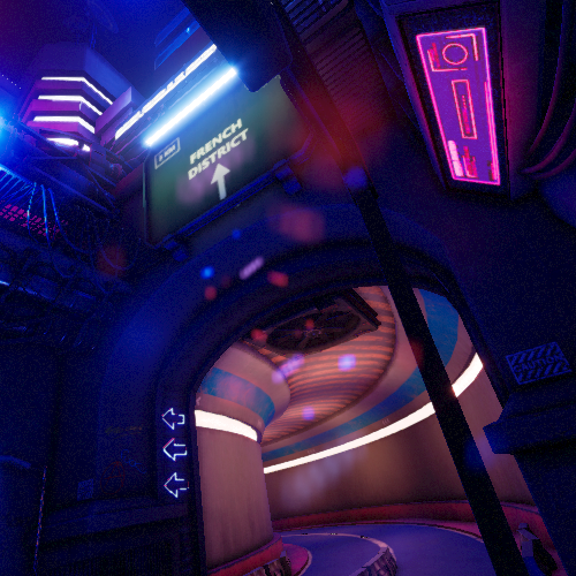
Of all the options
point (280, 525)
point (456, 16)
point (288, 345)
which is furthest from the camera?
point (280, 525)

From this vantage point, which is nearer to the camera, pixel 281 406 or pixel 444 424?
pixel 444 424

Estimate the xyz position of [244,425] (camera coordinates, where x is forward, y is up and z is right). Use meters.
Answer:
(24.90, -9.62, -3.04)

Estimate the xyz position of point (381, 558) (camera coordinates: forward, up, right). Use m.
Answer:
(14.92, -11.30, 3.89)

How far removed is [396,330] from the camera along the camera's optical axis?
2183 centimetres

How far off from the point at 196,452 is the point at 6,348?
30.3 feet

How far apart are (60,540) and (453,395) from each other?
14339mm

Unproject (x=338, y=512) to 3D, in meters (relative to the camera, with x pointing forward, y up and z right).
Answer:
(43.93, -27.59, 6.07)

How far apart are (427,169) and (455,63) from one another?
411cm

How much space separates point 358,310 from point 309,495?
41144 millimetres

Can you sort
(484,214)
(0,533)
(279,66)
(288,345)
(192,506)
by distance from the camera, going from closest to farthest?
1. (279,66)
2. (484,214)
3. (0,533)
4. (192,506)
5. (288,345)

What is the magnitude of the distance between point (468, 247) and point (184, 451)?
14411mm

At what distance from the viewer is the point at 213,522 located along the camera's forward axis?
55.6 ft

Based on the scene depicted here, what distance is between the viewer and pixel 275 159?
12422mm

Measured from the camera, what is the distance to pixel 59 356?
16190mm

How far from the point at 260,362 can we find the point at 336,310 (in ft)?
22.2

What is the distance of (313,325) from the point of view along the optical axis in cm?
1892

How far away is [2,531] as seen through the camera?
11.7 m

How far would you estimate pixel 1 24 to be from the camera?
5156 cm

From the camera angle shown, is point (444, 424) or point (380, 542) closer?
point (444, 424)

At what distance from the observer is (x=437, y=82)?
6707 millimetres

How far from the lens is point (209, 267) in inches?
571

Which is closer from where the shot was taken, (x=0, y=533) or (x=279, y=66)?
(x=279, y=66)
